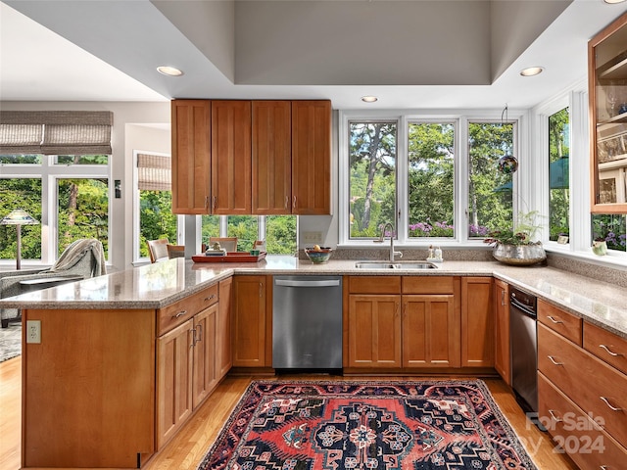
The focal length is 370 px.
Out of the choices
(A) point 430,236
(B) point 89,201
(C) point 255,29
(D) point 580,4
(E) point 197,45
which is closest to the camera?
(D) point 580,4

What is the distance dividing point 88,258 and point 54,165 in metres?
1.86

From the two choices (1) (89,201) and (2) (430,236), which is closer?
(2) (430,236)

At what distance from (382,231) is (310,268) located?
0.91m

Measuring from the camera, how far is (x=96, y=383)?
1.83 meters

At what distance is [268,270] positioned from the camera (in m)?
3.00

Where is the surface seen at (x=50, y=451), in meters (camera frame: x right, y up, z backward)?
(-1.30, -1.07, -1.82)

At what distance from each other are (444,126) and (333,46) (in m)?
1.51

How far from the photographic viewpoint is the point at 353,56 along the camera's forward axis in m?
2.86

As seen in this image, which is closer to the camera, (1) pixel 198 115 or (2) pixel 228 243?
(1) pixel 198 115

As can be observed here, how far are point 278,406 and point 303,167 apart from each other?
1.95 m

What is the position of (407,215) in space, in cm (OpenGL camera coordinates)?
(95, 19, -372)

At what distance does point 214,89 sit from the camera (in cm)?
305

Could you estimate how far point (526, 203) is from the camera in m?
3.60

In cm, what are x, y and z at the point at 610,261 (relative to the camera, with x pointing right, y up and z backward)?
(195, -18, -242)

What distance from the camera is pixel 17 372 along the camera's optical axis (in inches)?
121

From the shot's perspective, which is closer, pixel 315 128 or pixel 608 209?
pixel 608 209

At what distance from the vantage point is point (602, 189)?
82.3 inches

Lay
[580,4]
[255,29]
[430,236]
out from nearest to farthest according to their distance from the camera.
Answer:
[580,4] → [255,29] → [430,236]

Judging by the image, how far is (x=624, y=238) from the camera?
2469 millimetres

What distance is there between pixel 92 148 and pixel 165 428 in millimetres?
4376

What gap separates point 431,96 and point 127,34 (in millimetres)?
2341

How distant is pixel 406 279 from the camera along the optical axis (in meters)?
2.96
